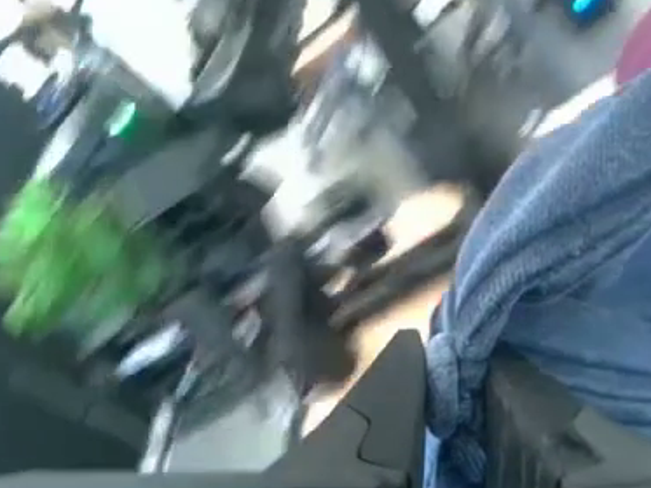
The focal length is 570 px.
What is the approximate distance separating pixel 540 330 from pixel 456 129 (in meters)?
0.52

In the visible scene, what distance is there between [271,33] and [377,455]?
457 millimetres

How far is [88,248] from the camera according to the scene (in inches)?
22.09

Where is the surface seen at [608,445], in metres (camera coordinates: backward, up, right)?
(-0.058, -0.022, 0.031)

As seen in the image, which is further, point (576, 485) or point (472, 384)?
point (472, 384)

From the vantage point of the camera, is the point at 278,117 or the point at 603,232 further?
the point at 278,117

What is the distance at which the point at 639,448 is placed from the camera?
5.7cm

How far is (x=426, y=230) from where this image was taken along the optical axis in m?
0.82

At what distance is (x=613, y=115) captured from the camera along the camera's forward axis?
0.313 ft

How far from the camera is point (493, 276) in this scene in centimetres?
9.6

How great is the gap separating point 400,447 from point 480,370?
0.04 m

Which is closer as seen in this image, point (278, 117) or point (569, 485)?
point (569, 485)

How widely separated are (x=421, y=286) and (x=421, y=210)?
0.513ft

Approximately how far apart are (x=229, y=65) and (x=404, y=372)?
16.32 inches

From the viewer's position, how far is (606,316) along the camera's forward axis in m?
0.12

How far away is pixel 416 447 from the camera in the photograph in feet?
0.22

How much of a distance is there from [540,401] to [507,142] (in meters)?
0.59

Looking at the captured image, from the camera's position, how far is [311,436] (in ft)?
0.21

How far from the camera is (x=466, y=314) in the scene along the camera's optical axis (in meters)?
0.09

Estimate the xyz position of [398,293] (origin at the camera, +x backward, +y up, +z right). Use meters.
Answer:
(-0.783, -0.069, 0.104)

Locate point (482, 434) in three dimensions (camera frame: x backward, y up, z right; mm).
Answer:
(-93, -33, 27)

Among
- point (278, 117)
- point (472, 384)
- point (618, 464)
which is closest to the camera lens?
point (618, 464)

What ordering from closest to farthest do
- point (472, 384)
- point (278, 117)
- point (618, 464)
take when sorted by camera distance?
1. point (618, 464)
2. point (472, 384)
3. point (278, 117)
